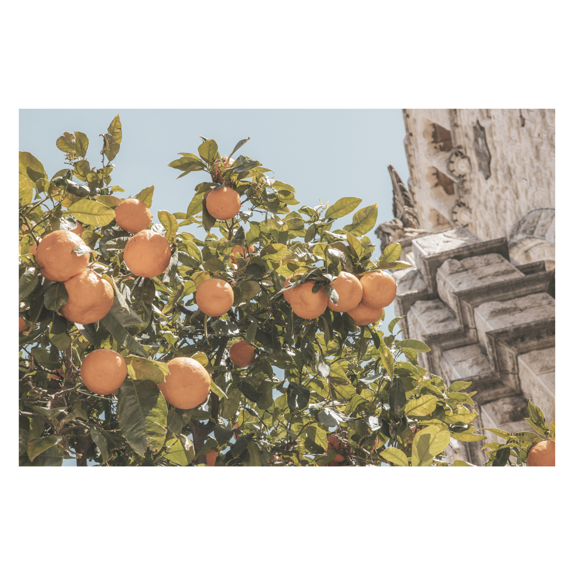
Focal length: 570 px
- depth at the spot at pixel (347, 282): 96 centimeters
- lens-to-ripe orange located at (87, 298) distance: 86 centimeters
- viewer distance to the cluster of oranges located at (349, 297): 96 centimeters
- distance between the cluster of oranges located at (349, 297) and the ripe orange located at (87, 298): 42 centimeters
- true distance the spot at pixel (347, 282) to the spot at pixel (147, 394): 37 centimeters
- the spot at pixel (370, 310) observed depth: 101 centimeters
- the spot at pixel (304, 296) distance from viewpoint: 97 centimeters
